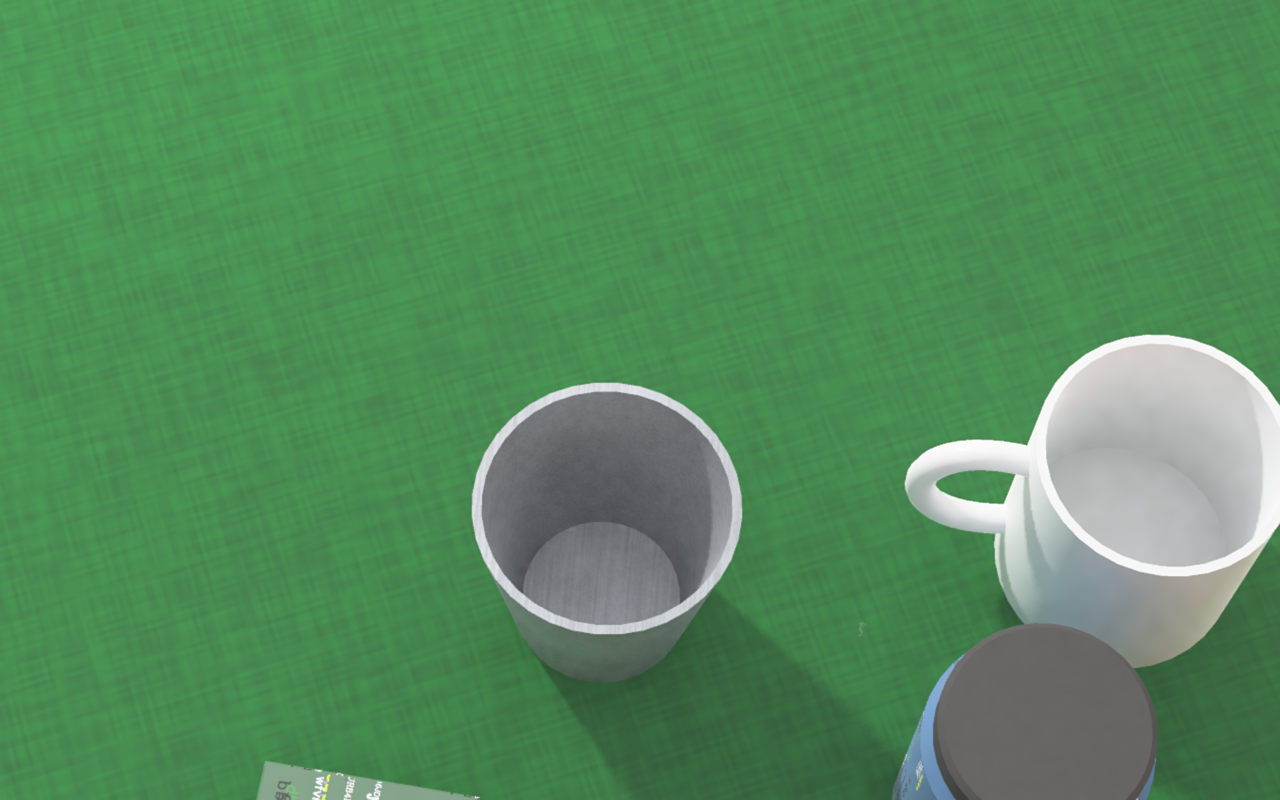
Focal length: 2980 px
Question: What distance separates the mug at column 1136, row 485 from the camera (millimeters)?
Answer: About 1038 mm

Question: What's the camera's distance to the cup at column 605, row 525 (millimeters)?
Answer: About 1025 mm

Question: Estimate depth: point column 664, row 393. Use millimeters.
Answer: About 1050 mm

Question: How far is point column 1211, row 521 located from the cup at column 605, row 525 (millimeters)?
Answer: About 211 mm

Question: Tell me the distance from the viewpoint to point column 973, row 56. Use millimeters.
Answer: About 1109 mm

